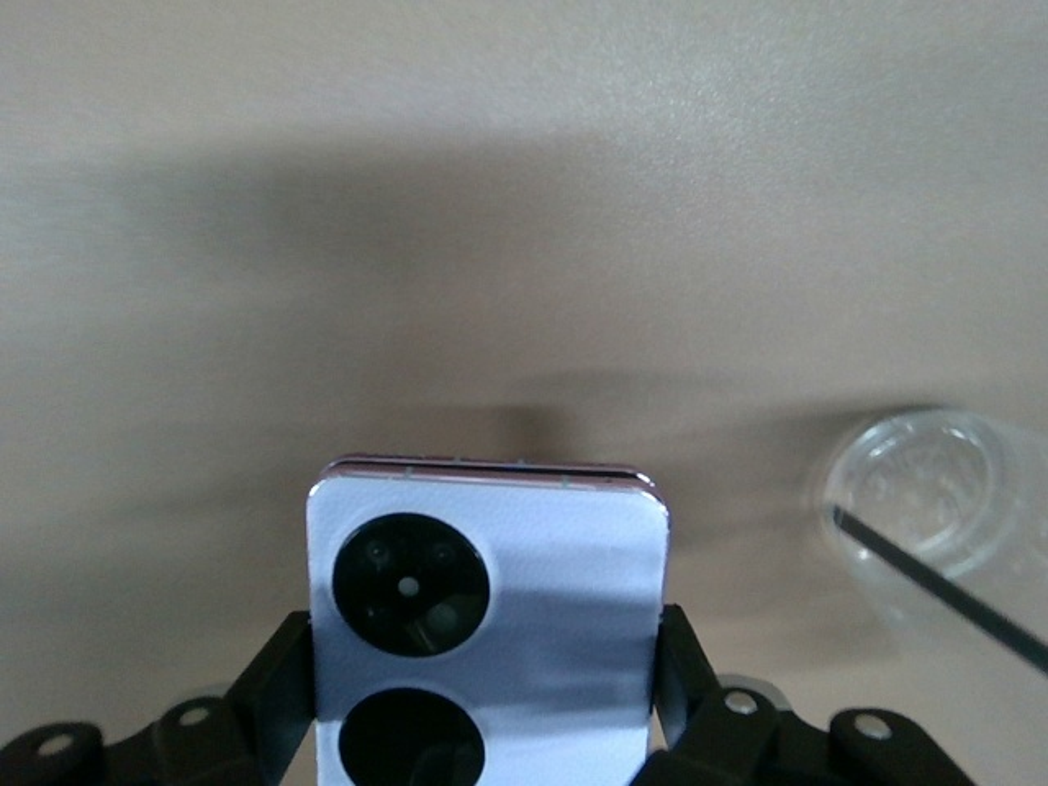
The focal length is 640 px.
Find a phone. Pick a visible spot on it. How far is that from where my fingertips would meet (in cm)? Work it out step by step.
Where the fingertips would meet: pixel (486, 626), depth ≈ 16.4 cm
Phone: pixel (485, 593), depth ≈ 12.4 cm
Ahead = object depth - fingertip depth = 12.4 - 16.4 = -4.0 cm
Right of the fingertips ≈ 0.2 cm
Down from the fingertips ≈ -2.1 cm
Straight-line distance = √(ahead² + right² + down²) = √((-4.0)² + 0.2² + (-2.1)²) = 4.5 cm
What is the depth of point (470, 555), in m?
0.122
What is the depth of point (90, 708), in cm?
21.7
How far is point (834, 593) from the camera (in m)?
0.210
